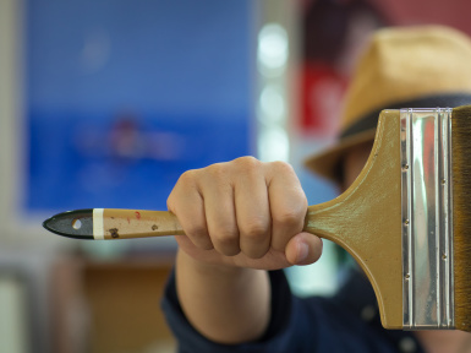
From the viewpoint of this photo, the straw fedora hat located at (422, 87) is 78.9 centimetres away.
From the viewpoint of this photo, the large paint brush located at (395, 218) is 54.4 centimetres away.
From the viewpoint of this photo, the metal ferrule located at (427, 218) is 54.0 centimetres away.
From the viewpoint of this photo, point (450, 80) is 78.9 centimetres away.
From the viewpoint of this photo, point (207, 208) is 52.9 centimetres away.
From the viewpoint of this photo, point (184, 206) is 53.3 centimetres away.
